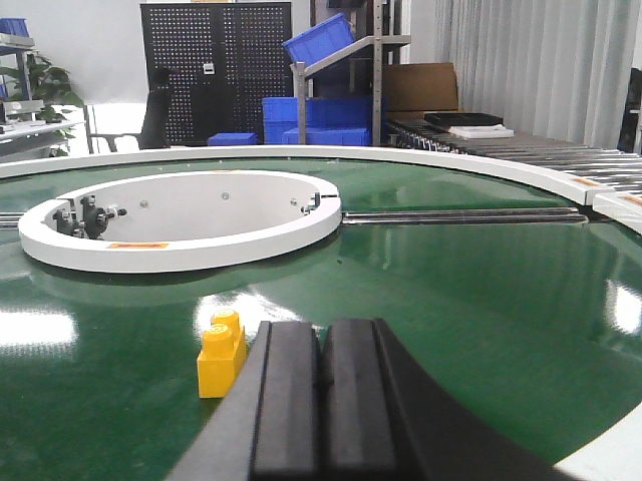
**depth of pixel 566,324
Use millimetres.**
Around 532 mm.

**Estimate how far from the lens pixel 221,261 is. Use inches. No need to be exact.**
The depth is 27 in.

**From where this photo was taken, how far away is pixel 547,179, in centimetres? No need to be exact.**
About 115 cm.

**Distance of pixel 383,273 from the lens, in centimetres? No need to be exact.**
Roughly 68 cm.

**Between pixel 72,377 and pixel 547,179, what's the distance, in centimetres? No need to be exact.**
Estimated: 105 cm.

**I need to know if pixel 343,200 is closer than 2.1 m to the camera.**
Yes.

